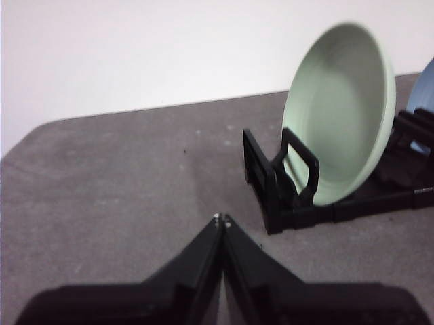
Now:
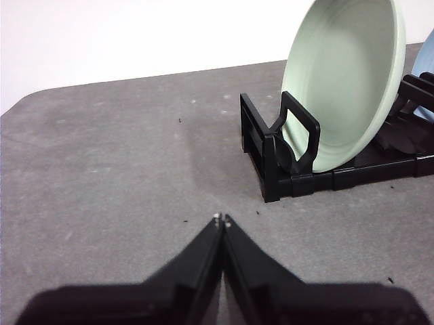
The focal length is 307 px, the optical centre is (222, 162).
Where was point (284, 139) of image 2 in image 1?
[286, 171]
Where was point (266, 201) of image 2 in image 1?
[269, 233]
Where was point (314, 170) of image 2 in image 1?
[315, 204]
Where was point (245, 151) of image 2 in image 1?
[248, 182]
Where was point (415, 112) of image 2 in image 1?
[411, 146]
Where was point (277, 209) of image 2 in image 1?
[280, 241]
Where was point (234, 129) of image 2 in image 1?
[238, 160]
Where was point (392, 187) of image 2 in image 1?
[391, 219]
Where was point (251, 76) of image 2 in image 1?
[253, 107]
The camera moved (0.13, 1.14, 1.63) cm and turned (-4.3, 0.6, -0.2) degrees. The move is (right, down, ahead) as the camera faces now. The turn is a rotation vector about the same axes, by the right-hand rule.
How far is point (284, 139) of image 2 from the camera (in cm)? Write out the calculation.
Same point in image 1: (286, 171)
Lens distortion: small
With the camera's turn undone = (286, 171) rotated by (4.3, -0.6, 0.2) degrees = (283, 148)
Shift in y = 148 - 139 = 9 px, too small to triangulate
Depth: about 39.4 cm
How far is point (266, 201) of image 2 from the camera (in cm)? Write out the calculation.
Same point in image 1: (269, 233)
Lens distortion: small
With the camera's turn undone = (269, 233) rotated by (4.3, -0.6, 0.2) degrees = (265, 209)
Shift in y = 209 - 201 = 8 px, too small to triangulate
Depth: about 32.4 cm
